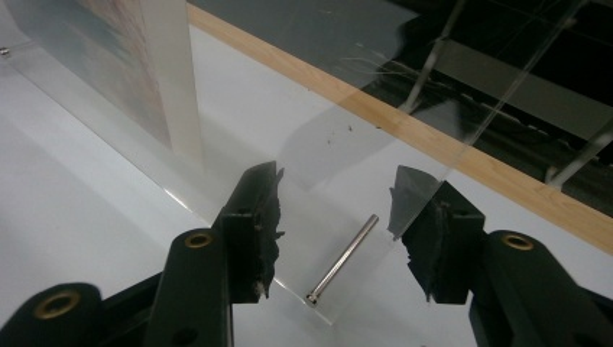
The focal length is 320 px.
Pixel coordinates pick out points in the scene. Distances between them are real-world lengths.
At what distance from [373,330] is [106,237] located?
158 millimetres

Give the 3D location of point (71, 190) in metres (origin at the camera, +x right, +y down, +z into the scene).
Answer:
(-0.145, 0.011, 0.193)

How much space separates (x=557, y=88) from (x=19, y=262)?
1.936 meters

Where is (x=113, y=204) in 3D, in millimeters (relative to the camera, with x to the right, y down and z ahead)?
(-118, 19, 192)

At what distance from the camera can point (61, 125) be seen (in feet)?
0.754

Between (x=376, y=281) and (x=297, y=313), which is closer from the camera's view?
(x=297, y=313)

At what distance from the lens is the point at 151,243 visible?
7.06 inches

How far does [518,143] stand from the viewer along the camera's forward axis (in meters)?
1.753

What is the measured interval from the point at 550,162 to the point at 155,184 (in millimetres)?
2041

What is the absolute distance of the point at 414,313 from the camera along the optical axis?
0.185 m

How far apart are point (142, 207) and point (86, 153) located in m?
0.064

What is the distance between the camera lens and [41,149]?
8.26 inches

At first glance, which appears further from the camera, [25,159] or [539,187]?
[539,187]

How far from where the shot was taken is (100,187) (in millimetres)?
199

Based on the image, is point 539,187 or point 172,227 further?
point 539,187

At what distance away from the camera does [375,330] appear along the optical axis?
0.172 metres

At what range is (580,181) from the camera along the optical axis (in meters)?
1.606
